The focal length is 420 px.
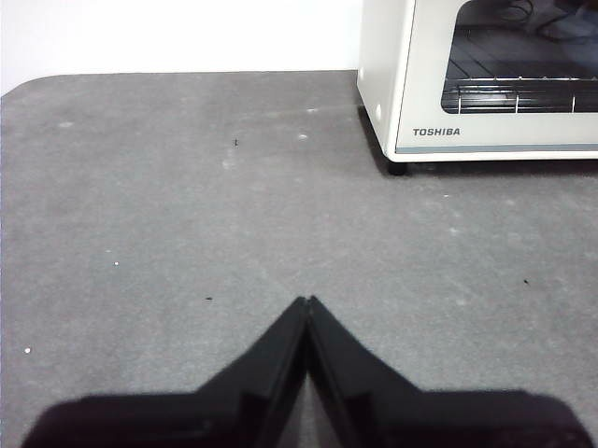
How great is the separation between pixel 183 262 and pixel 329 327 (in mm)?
225

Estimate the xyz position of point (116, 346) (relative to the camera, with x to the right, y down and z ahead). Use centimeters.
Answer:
(-11.2, 7.2, 25.2)

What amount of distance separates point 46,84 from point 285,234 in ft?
1.730

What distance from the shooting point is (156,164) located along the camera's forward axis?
17.08 inches

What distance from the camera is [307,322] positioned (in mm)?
111

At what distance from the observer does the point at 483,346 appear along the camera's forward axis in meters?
0.250

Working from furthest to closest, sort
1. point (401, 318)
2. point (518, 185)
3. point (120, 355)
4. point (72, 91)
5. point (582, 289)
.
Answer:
point (72, 91)
point (518, 185)
point (582, 289)
point (401, 318)
point (120, 355)

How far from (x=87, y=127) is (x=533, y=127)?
481 millimetres

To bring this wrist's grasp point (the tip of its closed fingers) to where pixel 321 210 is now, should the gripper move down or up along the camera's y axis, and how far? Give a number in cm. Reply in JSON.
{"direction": "up", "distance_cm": 4.2}

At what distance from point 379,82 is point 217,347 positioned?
29.2 cm

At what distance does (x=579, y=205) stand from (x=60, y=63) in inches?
28.60

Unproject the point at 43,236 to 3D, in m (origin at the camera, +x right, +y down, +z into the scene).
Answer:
(-0.207, 0.009, 0.337)

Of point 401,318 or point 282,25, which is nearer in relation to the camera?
point 401,318

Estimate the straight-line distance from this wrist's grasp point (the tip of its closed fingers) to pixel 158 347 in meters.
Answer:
0.161

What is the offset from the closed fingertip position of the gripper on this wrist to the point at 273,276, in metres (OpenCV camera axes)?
(-0.024, 0.007, 0.175)

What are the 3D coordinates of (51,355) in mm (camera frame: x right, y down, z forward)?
(-147, 76, 247)

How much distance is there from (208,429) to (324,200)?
1.090 ft

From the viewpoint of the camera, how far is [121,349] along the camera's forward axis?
25.0 cm

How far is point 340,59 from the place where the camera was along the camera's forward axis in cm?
68.2

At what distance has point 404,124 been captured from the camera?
0.368m

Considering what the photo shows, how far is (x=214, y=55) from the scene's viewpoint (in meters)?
0.670

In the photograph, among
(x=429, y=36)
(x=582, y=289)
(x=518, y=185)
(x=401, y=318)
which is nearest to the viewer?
(x=401, y=318)

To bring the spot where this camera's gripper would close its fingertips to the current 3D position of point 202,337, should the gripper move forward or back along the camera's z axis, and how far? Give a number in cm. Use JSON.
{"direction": "forward", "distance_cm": 13.3}

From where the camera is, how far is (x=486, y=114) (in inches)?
14.38

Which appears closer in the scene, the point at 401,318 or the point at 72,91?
the point at 401,318

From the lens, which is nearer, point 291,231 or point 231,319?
point 231,319

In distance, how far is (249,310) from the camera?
27.4cm
